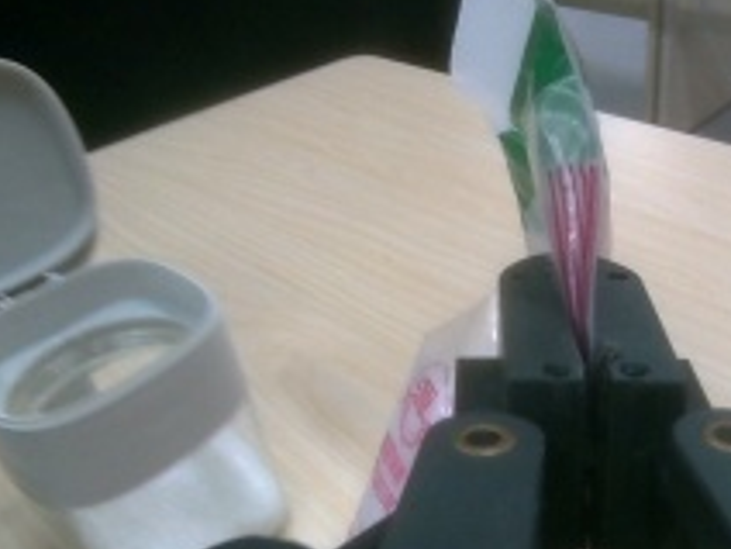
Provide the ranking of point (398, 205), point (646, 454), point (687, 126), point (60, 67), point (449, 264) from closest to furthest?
point (646, 454)
point (449, 264)
point (398, 205)
point (60, 67)
point (687, 126)

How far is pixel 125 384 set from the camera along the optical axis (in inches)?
9.16

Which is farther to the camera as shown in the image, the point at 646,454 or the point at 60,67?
the point at 60,67

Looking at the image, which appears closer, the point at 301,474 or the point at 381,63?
the point at 301,474

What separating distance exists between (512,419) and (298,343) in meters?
0.340

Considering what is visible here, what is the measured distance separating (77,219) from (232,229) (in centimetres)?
22.4

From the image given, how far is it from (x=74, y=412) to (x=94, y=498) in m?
0.032

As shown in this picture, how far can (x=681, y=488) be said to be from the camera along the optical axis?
63mm

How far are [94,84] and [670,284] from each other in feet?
2.428

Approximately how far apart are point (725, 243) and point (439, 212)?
0.184 meters

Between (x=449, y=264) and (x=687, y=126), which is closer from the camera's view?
(x=449, y=264)

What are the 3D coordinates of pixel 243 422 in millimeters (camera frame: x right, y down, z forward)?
(-41, 52, 273)

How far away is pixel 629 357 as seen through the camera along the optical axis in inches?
3.12

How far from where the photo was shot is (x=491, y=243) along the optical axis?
1.500 feet

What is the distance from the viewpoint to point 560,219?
0.105 metres

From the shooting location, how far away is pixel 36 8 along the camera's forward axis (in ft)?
2.797

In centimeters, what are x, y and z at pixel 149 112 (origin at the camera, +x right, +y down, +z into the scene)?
(-25.8, -19.9, 97.3)

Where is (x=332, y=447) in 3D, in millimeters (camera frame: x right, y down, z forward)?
(-13, 76, 340)

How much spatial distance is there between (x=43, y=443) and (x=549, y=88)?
0.604 ft

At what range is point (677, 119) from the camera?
1.903 m

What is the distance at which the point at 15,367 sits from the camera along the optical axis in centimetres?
26.8

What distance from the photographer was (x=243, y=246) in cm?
50.2

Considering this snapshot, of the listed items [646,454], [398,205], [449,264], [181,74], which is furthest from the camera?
[181,74]
